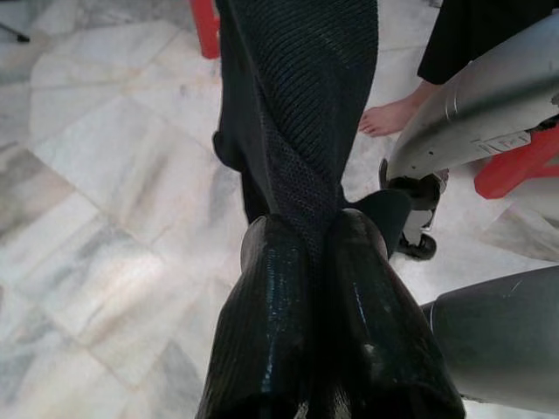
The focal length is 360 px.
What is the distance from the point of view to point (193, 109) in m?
1.00

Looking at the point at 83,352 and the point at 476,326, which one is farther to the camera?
the point at 83,352

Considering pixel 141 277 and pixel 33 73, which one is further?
pixel 33 73

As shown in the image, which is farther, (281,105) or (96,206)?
(96,206)

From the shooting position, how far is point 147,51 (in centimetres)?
109.5

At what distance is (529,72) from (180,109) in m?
0.89

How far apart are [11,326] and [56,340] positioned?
125 millimetres

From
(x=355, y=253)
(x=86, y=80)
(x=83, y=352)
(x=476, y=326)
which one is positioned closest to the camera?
(x=355, y=253)

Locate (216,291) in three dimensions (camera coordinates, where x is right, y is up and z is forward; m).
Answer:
(-0.153, -0.191, 0.811)

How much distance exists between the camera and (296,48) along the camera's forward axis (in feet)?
0.27

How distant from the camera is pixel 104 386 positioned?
2.494 feet

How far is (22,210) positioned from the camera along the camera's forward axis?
93.6 cm

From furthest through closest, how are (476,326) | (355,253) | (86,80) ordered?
(86,80) → (476,326) → (355,253)

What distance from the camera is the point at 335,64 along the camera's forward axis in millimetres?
86

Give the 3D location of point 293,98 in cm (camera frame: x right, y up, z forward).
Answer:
(0.3, 2.6, 8.3)

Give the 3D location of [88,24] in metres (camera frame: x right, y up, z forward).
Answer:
(-0.642, 0.614, 1.157)

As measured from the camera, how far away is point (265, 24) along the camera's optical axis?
3.39 inches

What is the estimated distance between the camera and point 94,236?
889 millimetres

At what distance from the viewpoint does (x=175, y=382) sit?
2.458 ft

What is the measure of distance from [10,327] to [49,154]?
46.5 centimetres

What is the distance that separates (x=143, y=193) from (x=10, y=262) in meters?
0.37

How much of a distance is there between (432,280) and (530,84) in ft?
1.95

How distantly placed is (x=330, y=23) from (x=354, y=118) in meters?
0.02
